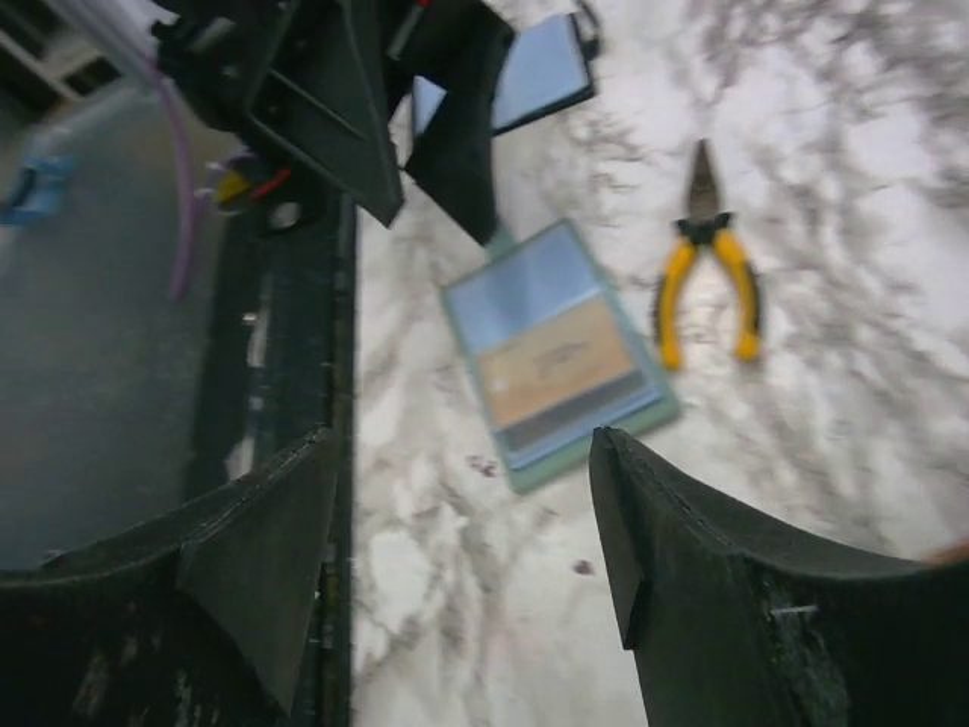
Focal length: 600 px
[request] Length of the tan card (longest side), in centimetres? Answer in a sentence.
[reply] It measures roughly 9.0 centimetres.
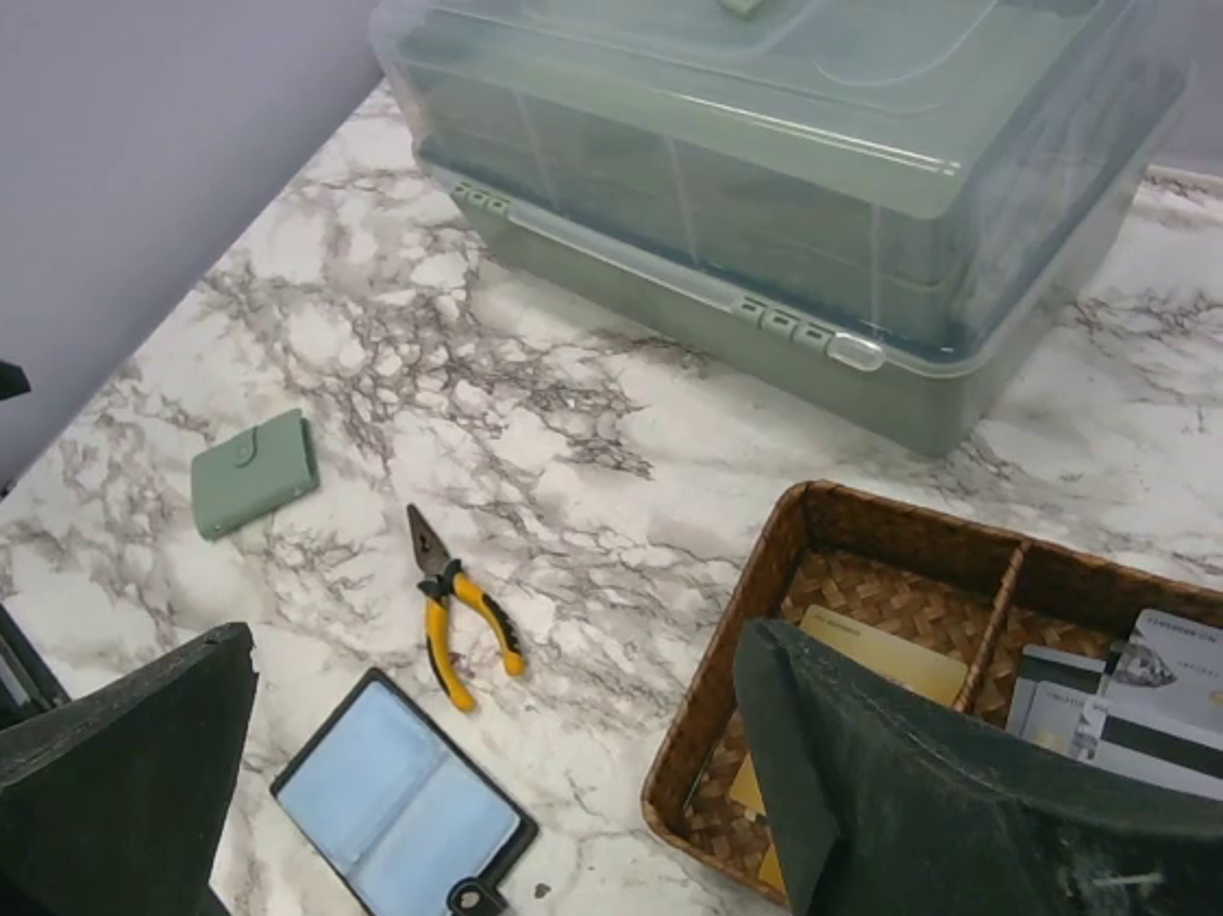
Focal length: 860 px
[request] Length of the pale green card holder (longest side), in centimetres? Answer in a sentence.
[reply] It measures roughly 11.2 centimetres.
